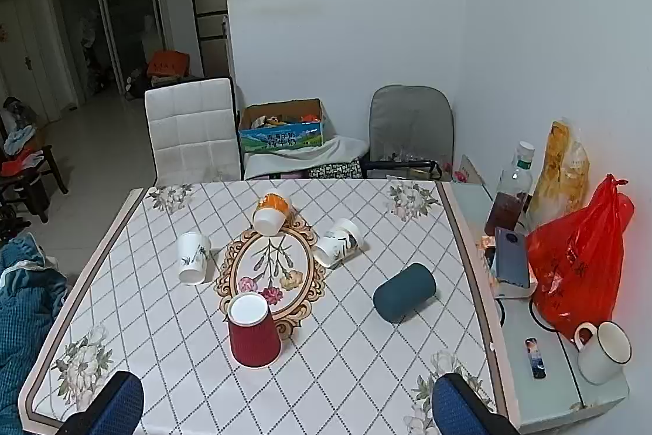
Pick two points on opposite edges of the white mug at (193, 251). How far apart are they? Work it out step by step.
Real size ≈ 10.4 cm
Opposite edges: (193, 231), (193, 284)
Apparent size = 284 - 231 = 53 px
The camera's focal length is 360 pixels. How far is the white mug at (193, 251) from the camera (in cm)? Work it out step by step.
Distance from the camera = focal length × real size / apparent size = 360 × 10.4 / 53 = 70.6 cm
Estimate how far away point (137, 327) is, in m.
0.626
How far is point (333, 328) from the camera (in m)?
0.604
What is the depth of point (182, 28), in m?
3.302
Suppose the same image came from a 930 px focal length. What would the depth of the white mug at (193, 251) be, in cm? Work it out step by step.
Distance from the camera = focal length × real size / apparent size = 930 × 10.4 / 53 = 182.5 cm
